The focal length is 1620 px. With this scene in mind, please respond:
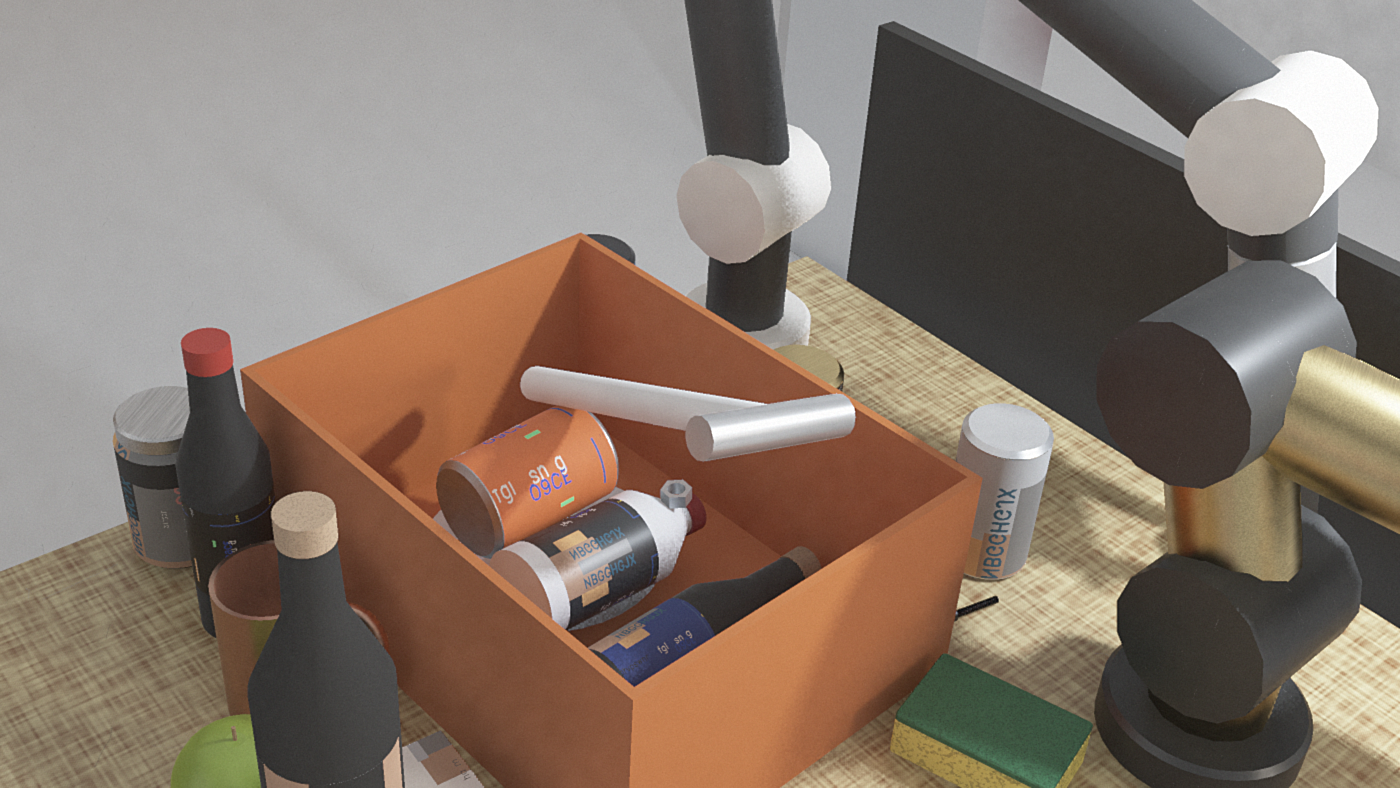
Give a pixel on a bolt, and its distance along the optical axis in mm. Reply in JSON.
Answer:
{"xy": [976, 606], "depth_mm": 1185}

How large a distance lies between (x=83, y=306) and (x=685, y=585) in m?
1.740

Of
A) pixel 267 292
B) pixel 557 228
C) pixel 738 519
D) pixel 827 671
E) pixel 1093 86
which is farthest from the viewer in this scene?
pixel 1093 86

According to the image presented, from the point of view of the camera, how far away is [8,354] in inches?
97.76

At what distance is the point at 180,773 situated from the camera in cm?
94.8

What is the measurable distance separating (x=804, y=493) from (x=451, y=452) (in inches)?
11.38

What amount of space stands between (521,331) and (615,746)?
44.8cm

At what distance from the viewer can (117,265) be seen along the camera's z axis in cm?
270.8

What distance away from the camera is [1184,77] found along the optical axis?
1.036 m

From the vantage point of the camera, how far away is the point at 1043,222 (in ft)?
4.718

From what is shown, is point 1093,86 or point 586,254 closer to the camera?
point 586,254

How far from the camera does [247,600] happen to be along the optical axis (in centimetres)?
106.6

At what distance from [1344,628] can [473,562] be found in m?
0.556

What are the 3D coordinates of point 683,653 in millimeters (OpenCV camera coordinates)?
(-11, 170, 1063)

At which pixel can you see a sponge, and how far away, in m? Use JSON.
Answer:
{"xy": [987, 731], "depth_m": 1.044}

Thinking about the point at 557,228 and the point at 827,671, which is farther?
the point at 557,228

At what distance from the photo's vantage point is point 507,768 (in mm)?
1017

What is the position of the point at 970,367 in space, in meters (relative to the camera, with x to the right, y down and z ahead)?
(0.242, -0.024, 1.451)

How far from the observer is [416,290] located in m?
2.696
